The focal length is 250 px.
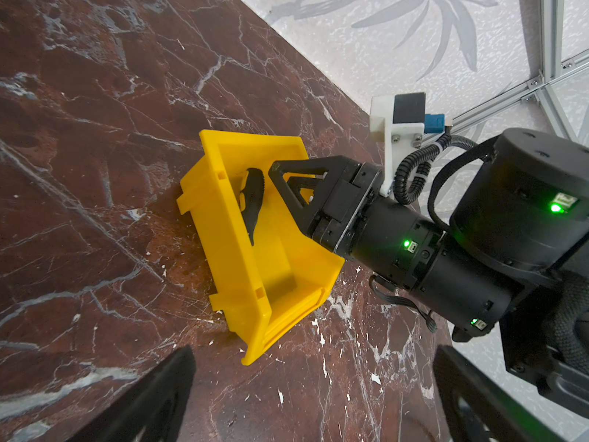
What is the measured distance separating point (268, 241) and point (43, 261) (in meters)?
0.19

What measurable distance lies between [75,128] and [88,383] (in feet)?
0.58

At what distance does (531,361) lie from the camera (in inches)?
5.36

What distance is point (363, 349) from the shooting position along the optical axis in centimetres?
37.6

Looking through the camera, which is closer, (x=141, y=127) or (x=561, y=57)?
(x=141, y=127)

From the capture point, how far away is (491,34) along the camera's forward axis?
513 mm

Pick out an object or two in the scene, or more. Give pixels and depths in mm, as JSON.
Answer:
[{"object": "screwdriver", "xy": [252, 195], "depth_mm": 269}]

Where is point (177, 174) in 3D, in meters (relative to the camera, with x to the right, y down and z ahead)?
(-0.115, -0.043, 0.255)

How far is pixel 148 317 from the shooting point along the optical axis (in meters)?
0.21

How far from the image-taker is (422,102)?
193 mm

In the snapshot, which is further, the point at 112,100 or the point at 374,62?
the point at 374,62

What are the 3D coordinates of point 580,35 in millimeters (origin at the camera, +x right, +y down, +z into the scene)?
(646, -392, 506)

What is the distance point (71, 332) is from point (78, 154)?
12.2 cm

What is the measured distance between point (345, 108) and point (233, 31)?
0.28m

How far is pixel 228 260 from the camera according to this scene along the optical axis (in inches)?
8.57

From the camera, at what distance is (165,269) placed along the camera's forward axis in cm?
22.4

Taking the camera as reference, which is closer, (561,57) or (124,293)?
(124,293)

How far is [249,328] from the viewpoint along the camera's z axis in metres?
0.22
